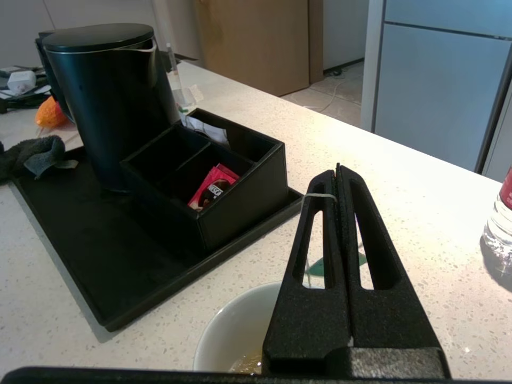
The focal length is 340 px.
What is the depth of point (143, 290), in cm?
32.4
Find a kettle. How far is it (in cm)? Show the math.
Position in the image: (109, 96)
Edges: (71, 116), (169, 85)
Size in pixels = sqrt((169 - 71)**2 + (116 - 85)**2) = 103 px
True size ~ 12.0 cm
Depth = focal length * true size / size in pixels = 340 * 12.0 / 103 = 39.6 cm
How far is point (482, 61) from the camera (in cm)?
129.5
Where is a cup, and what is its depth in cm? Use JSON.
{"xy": [232, 330], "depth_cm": 20.1}
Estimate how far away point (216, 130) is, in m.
0.392
